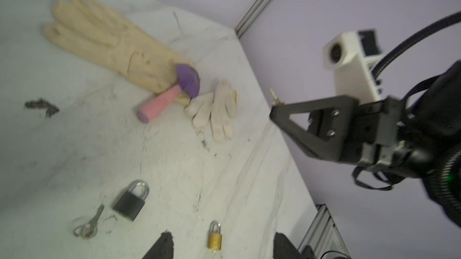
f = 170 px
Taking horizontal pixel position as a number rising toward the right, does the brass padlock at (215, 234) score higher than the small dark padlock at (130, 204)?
yes
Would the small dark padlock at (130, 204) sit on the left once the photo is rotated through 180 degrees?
no
